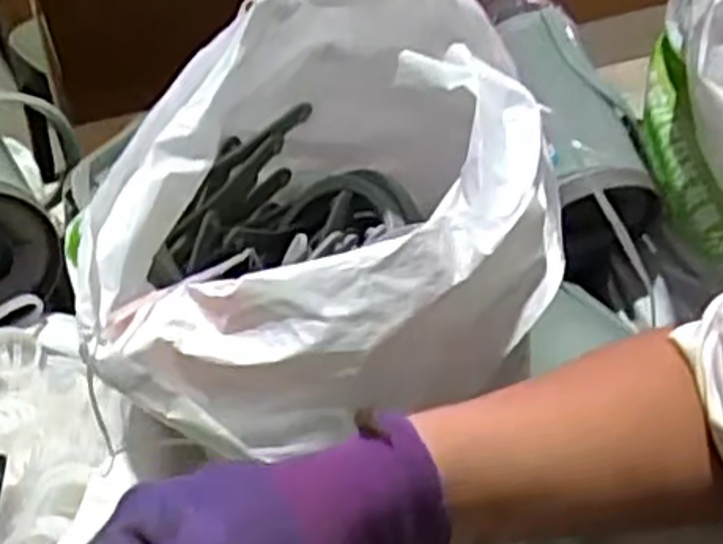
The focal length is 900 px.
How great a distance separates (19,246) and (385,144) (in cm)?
38.5

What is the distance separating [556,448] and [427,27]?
45.4 cm

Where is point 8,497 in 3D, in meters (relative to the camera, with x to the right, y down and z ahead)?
(-0.308, 0.196, 0.755)

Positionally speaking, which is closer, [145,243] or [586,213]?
[145,243]

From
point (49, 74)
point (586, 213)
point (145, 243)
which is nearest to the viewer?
point (145, 243)

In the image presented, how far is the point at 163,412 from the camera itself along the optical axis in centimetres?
55.7

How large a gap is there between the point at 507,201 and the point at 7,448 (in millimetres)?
494

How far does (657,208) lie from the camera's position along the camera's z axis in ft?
3.597

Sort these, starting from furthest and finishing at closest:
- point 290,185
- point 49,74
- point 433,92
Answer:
point 49,74 > point 290,185 > point 433,92

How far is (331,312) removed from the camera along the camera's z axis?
54.3 centimetres

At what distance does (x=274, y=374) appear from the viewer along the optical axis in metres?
0.554

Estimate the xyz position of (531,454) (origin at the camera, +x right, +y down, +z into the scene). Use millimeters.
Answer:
(72, 78, 383)

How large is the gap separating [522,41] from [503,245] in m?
0.632

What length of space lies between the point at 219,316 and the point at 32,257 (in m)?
0.451

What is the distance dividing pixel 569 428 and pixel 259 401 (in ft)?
0.765

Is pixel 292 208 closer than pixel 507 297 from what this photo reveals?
No

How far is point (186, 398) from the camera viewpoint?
0.556m

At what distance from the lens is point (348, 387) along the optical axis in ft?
1.868

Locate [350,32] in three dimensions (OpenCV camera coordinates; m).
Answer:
(-0.010, -0.198, 0.766)

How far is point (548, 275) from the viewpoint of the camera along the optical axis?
0.678 meters

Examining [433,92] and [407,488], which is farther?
[433,92]

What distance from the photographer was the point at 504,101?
67.6 centimetres

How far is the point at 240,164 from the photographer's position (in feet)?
2.848
